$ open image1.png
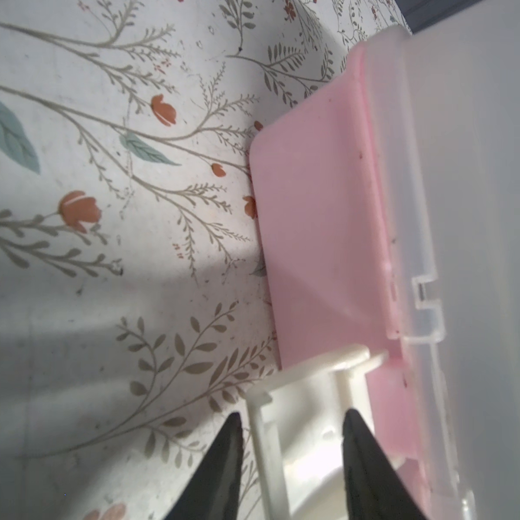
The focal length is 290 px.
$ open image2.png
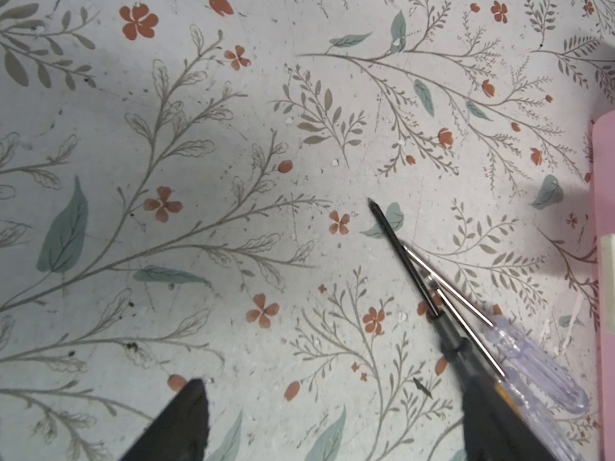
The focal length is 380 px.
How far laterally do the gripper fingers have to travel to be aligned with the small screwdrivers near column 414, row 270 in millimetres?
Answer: 44 millimeters right, roughly.
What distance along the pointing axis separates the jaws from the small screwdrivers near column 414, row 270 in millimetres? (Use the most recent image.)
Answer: Looks like 100 millimeters.
